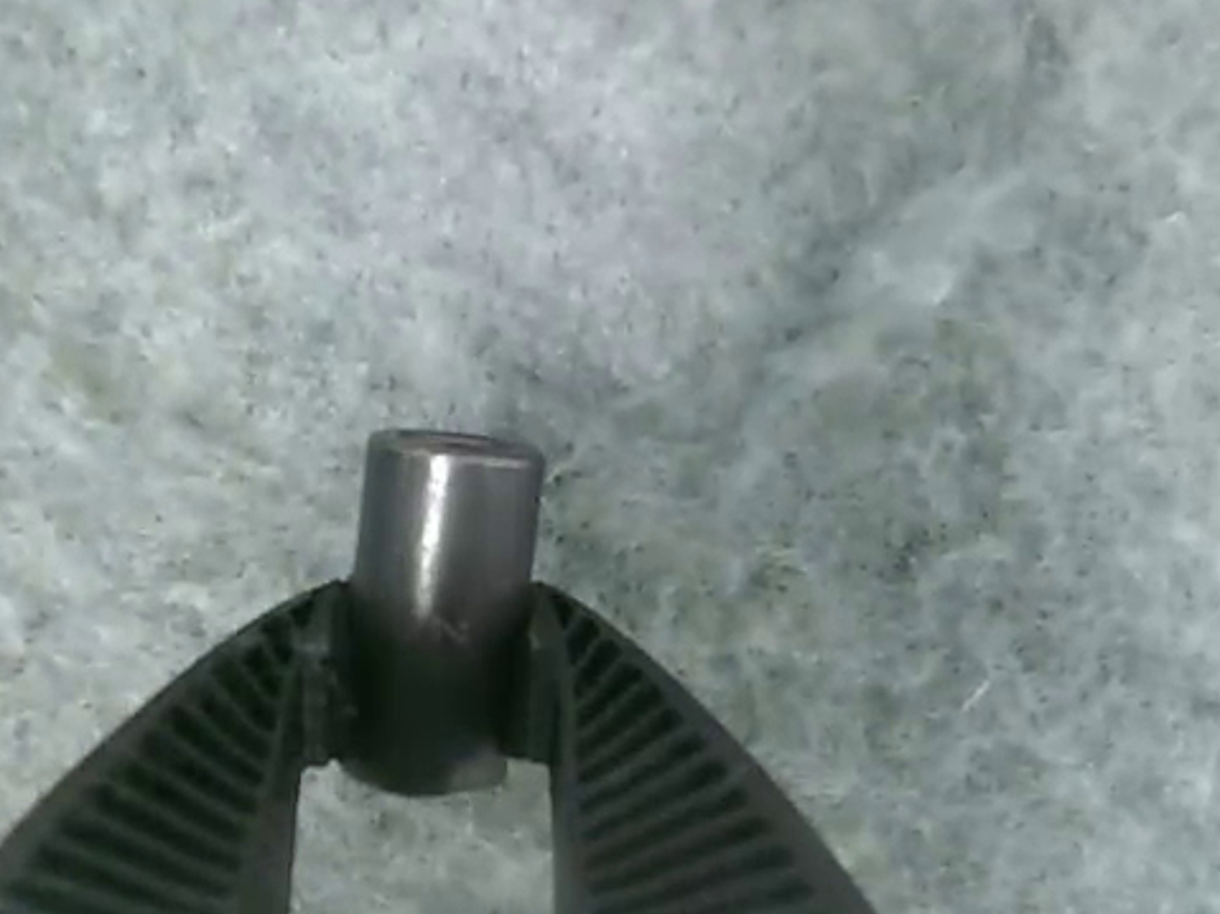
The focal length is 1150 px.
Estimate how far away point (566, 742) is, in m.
0.104
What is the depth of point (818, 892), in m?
0.085
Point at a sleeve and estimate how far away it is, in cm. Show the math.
Position in the image: (446, 551)
Edges: (420, 792), (456, 434)
Apparent span = √((456 − 420)² + (792 − 434)²) = 360 px
Actual span ≈ 3.8 cm
Depth = focal length × actual span ÷ apparent span = 1150 × 3.8 ÷ 360 = 12.1 cm
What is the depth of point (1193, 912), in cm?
15.4
